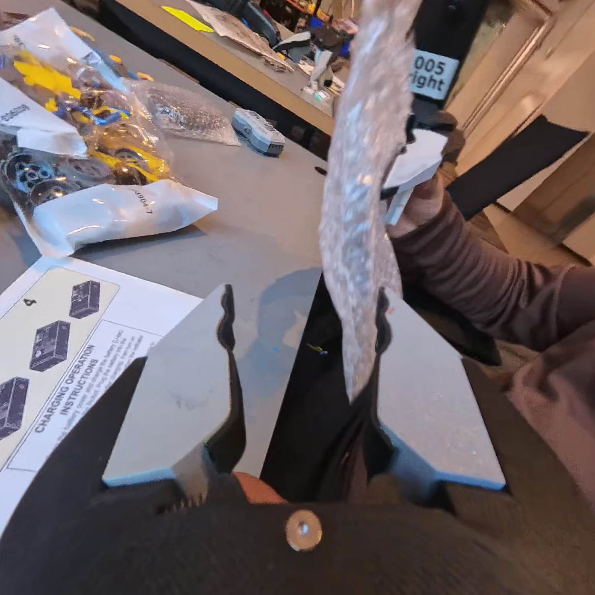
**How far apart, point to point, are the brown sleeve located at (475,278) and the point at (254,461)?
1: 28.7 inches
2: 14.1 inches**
2

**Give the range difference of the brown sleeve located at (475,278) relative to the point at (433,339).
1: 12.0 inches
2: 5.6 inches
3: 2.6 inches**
1

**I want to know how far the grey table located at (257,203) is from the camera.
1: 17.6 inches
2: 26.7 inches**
1

